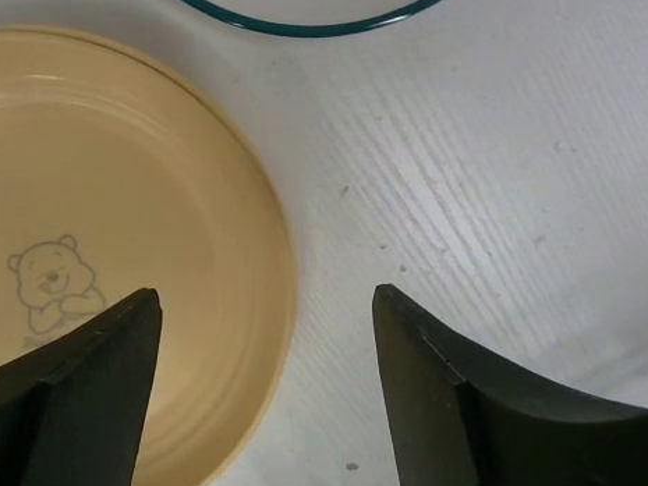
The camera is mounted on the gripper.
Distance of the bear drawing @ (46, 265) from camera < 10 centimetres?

no

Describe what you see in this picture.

Two dark gripper fingers are open above a pale, wood-grained surface, with a yellow-orange plate bearing a cartoon bear on the left and part of a green-rimmed round object at the top.

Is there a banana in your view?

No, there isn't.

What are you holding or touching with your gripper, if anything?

The gripper is open and doesn't appear to be holding anything.

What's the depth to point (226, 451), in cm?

22.1

